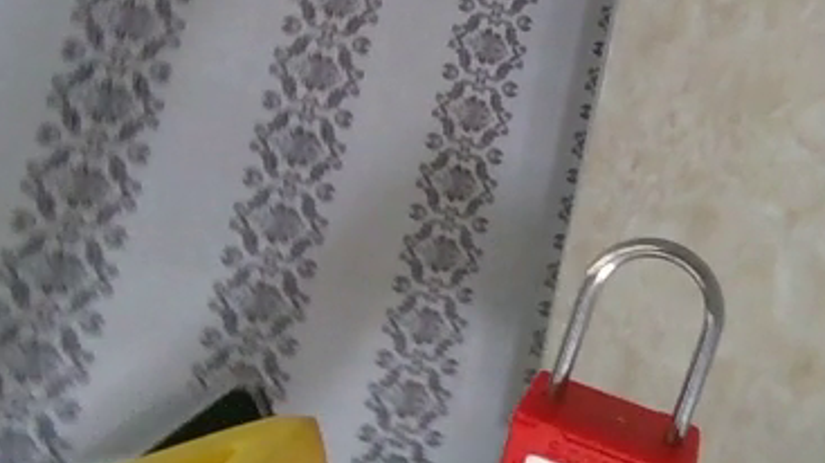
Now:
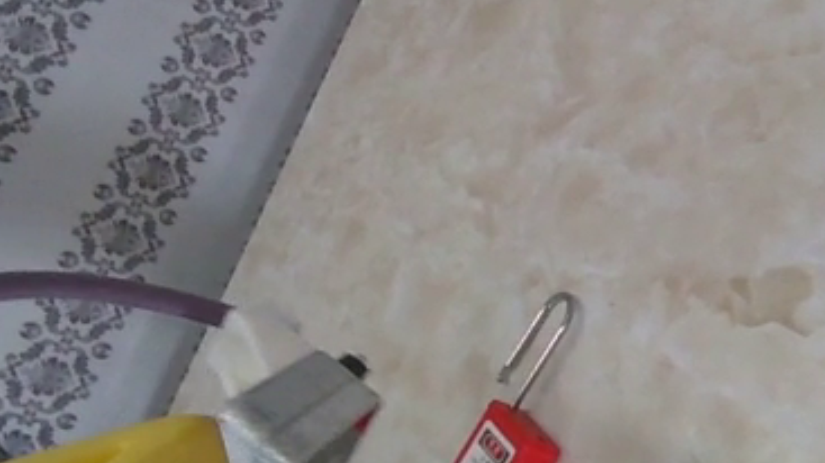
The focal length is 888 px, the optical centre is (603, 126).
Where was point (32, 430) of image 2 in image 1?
[405, 451]
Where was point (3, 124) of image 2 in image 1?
[318, 164]
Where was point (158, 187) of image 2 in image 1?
[465, 197]
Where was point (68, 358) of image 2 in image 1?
[422, 379]
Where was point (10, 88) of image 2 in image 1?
[315, 128]
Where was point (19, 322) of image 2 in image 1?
[372, 351]
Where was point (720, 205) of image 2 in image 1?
out of view
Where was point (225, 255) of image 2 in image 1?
[540, 252]
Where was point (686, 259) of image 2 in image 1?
out of view
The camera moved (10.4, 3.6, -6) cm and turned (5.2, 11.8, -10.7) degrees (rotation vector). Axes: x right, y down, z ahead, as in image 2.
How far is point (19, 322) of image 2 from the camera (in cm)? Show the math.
In image 1: (372, 351)
Lens distortion: too large to triangulate
Depth by eye ≈ 68.9 cm
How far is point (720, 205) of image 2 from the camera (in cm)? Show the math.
In image 1: out of view, so can't triangulate
Depth by eye ≈ 39.9 cm
